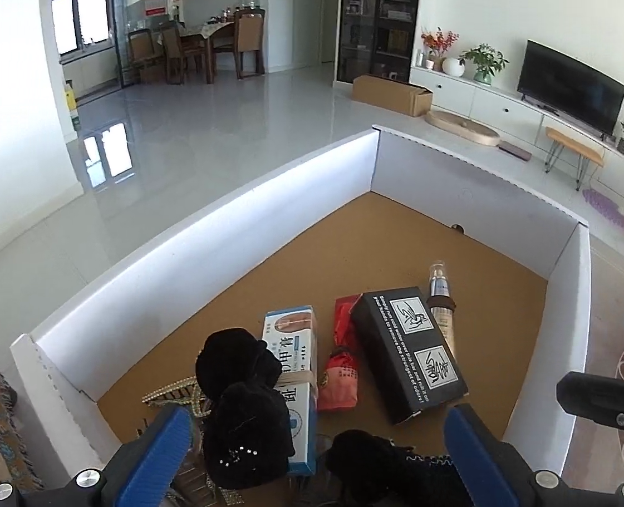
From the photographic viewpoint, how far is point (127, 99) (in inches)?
134.76

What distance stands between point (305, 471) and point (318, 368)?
10.2 cm

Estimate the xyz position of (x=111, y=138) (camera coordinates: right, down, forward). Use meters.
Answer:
(-1.628, -1.021, 2.374)

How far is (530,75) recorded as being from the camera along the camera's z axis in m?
2.12

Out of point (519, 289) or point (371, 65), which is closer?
point (519, 289)

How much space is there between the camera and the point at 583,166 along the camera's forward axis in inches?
77.43

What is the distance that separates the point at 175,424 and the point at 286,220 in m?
0.30

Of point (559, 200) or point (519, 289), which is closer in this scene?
point (519, 289)

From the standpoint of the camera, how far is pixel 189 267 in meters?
0.29

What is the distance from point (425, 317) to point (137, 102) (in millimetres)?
4046

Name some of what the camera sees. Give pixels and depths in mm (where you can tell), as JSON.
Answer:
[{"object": "television", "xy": [571, 86]}, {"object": "pale tiled floor", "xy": [212, 117], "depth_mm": 2559}, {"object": "glittery gold clip", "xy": [173, 392], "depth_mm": 232}]

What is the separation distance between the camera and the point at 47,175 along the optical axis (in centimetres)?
140.8

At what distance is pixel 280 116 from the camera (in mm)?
2496

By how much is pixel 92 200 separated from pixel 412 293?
186.6 cm

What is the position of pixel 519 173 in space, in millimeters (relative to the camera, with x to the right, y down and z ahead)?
(1367, -590, 1955)

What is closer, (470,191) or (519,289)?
(519,289)

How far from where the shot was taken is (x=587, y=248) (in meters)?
0.27

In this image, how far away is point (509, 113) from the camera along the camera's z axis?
228.5 cm
